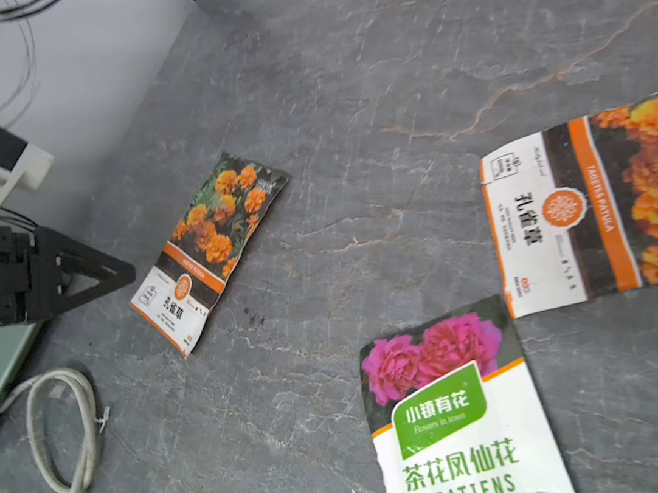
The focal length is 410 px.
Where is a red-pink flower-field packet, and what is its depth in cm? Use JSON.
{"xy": [466, 448], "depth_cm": 23.5}
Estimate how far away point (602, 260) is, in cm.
23.3
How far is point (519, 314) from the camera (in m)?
0.246
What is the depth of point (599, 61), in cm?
27.3
